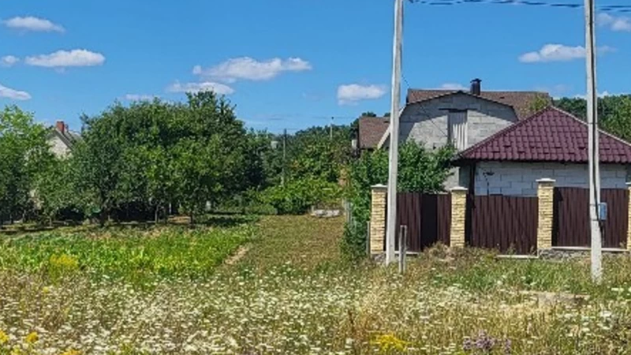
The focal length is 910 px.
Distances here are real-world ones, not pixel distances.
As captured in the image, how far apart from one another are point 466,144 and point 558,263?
30101 mm

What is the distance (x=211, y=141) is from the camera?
56.8 metres

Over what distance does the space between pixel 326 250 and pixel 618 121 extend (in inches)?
1183

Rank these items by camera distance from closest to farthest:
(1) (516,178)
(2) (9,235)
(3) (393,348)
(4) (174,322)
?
(3) (393,348) < (4) (174,322) < (1) (516,178) < (2) (9,235)

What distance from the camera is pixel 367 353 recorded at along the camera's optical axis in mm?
7202

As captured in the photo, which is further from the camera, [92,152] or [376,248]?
[92,152]

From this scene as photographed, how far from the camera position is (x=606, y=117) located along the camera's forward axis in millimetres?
62072

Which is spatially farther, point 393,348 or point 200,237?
point 200,237

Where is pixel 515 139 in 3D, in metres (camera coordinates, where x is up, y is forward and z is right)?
(1.25, 32.57, 6.72)

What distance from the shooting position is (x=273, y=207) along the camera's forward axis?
60155 mm

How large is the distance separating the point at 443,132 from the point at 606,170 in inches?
713

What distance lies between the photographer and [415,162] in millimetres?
28908

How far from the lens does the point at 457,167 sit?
33.7 meters

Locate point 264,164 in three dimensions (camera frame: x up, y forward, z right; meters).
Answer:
(1.05, 74.73, -4.24)

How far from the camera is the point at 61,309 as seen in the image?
942 centimetres

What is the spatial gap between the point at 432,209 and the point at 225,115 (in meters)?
44.8

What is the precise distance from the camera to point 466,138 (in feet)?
165

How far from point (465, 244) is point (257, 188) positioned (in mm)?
43779

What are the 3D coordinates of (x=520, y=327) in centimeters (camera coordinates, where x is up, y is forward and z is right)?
(-137, 849, 184)

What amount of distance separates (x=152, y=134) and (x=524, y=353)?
5269 cm

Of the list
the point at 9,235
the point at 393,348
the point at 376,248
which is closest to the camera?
the point at 393,348

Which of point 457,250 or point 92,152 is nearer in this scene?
point 457,250

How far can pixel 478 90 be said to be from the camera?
60.8 metres
